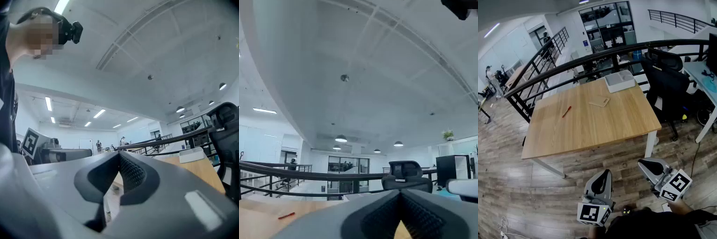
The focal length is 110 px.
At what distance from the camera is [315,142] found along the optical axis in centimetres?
684.3

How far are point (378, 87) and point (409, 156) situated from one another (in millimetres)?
4284

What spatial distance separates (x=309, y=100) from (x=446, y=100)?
5.138 metres

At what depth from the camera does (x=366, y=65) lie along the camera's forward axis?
286.1 centimetres

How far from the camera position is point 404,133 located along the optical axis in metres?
5.718

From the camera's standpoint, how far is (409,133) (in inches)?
214.68

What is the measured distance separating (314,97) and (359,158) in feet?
14.994

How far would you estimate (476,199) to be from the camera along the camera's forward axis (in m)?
0.055

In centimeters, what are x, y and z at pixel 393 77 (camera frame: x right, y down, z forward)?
(96.8, -129.2, 302.2)

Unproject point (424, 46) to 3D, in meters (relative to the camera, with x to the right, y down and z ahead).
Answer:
(1.255, -1.659, 1.802)

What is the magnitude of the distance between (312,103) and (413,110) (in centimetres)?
412.9

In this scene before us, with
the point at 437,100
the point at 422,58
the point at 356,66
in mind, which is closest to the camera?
the point at 422,58

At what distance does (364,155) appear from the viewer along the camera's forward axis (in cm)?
669.7

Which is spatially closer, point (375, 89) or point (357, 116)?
point (375, 89)

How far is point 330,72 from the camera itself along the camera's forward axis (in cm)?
321.1

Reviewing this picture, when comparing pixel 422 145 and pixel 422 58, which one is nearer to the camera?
pixel 422 58

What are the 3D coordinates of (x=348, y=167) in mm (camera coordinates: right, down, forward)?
(-766, 3024, 6651)

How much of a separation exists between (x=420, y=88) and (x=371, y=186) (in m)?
7.305

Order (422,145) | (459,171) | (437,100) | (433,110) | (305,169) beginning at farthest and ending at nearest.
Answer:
(305,169)
(422,145)
(433,110)
(437,100)
(459,171)

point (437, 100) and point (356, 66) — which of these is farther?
point (437, 100)

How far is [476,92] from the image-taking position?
216.3cm

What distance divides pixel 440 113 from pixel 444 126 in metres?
0.668

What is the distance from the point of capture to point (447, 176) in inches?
38.66
